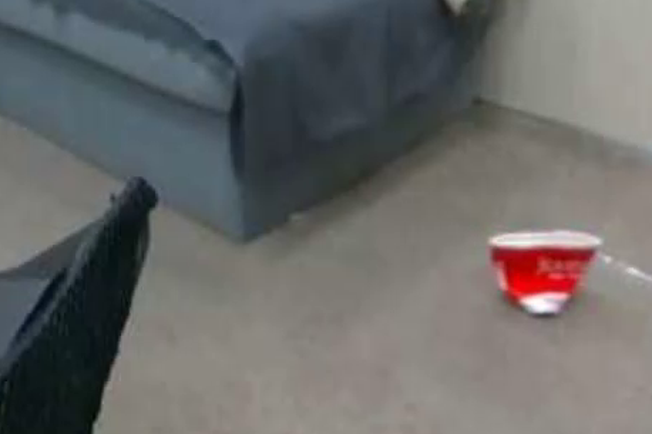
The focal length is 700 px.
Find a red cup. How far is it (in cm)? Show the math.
Pixel: (538, 263)
Edge pixels: (497, 273), (585, 273)
Size in pixels = 585 - 497 = 88 px
True size: about 12.5 cm
Distance from the camera = focal length * true size / size in pixels = 700 * 12.5 / 88 = 99.4 cm
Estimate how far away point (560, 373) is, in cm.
89.9
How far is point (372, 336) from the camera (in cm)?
95.2
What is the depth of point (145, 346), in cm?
92.8
